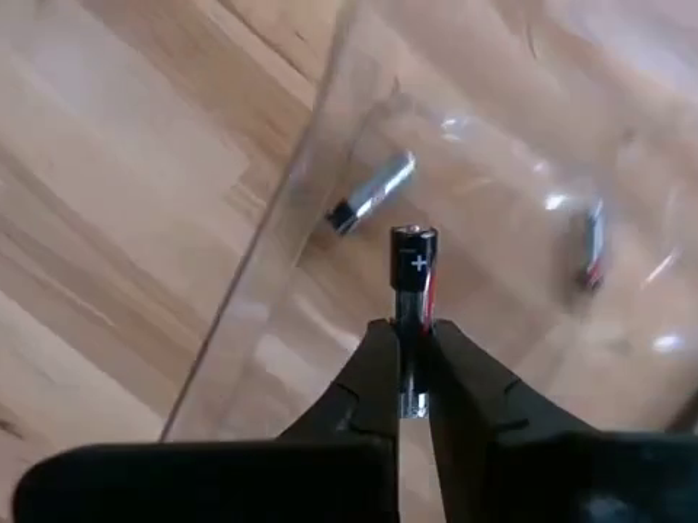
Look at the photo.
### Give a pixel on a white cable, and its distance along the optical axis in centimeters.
White cable not visible

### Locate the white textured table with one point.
Not in the image

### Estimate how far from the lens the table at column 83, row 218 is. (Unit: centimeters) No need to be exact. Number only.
24

